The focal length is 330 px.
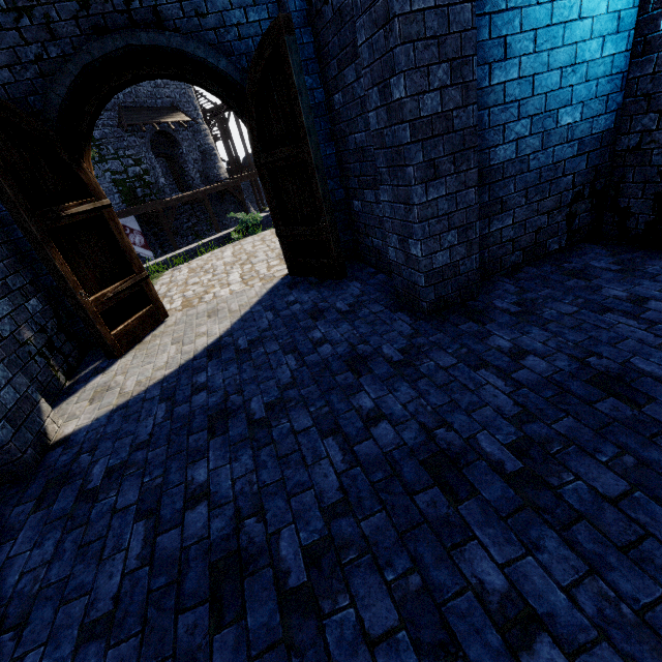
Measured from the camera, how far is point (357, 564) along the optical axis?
1866mm

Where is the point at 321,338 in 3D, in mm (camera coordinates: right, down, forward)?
(-124, 98, 4160)

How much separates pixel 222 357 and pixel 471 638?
12.0 ft

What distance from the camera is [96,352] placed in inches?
216

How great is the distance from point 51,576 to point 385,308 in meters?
3.95

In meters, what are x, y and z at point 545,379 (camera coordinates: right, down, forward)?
(1.77, 0.40, 2.73)

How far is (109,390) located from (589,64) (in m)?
6.92

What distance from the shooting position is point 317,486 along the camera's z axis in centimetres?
235

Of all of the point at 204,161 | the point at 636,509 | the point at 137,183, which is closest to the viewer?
the point at 636,509

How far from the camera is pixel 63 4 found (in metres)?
4.27

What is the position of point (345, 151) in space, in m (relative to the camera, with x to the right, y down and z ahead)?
(0.24, -2.83, 5.23)

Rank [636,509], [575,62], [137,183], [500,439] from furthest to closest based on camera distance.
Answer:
[137,183], [575,62], [500,439], [636,509]

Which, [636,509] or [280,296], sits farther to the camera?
[280,296]

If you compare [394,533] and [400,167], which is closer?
[394,533]

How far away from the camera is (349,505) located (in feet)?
7.14

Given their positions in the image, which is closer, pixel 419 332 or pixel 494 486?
pixel 494 486

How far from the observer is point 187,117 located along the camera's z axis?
24.7m

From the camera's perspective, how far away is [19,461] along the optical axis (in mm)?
3125

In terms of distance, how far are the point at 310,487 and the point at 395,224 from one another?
300cm

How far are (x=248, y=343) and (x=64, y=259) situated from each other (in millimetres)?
2720

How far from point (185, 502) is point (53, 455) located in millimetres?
1922

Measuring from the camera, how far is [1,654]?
1.88 metres

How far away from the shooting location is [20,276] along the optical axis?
180 inches
